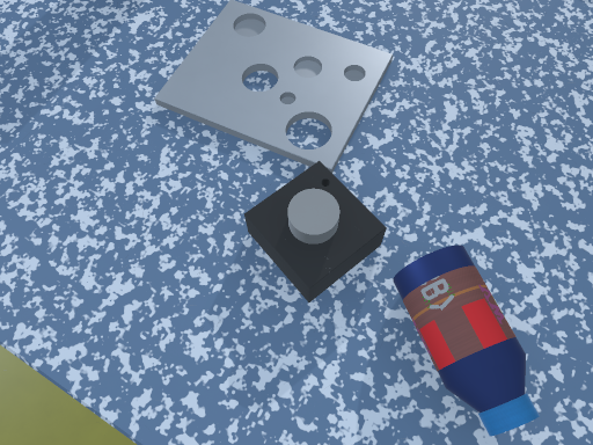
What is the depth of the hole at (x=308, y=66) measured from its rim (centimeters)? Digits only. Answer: 0.5
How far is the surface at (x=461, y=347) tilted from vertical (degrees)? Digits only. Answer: 57
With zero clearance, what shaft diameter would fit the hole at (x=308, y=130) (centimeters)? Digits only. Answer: 3.7
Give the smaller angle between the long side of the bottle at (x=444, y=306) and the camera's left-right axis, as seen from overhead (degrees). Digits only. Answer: 69
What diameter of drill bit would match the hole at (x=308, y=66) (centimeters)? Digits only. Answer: 2.4
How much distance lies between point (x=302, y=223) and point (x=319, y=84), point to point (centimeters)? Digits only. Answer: 15.2
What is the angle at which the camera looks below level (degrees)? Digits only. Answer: 64
